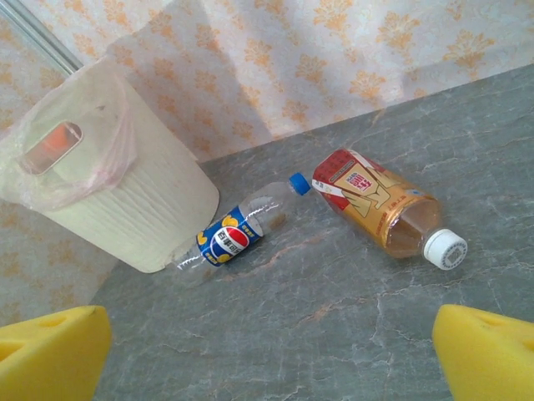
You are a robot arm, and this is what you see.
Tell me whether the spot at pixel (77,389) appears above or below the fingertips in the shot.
Below.
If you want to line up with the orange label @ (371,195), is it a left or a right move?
Right.
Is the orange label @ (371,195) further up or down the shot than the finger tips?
Up.
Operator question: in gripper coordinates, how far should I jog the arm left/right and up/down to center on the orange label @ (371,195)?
Right 96 mm, down 62 mm.
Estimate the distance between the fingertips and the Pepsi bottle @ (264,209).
~349 mm.
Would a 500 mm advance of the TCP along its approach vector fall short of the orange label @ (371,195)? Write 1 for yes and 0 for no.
0
